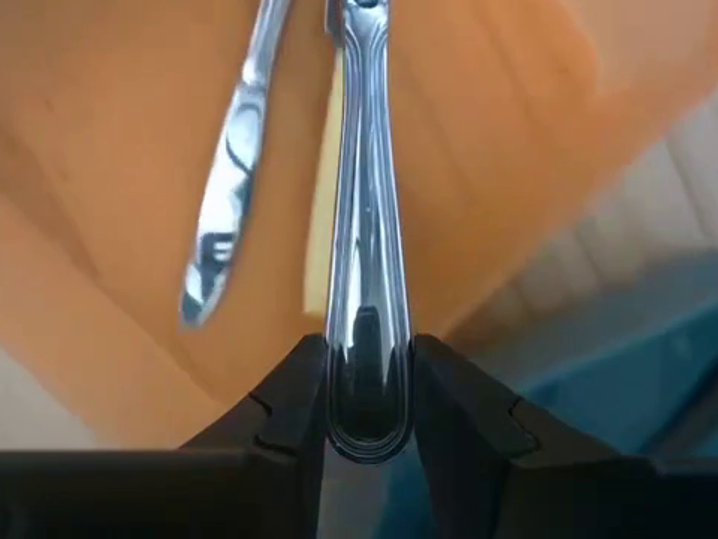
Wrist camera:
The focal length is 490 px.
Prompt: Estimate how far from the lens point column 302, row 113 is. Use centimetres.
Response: About 21.3 centimetres

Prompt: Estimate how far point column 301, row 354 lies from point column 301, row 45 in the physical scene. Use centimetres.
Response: About 16.5 centimetres

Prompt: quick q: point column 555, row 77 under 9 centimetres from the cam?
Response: No

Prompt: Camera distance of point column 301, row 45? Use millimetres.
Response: About 210 millimetres

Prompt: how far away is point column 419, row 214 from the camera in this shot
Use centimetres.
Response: About 22.6 centimetres

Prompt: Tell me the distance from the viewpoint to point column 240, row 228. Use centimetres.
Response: About 21.5 centimetres

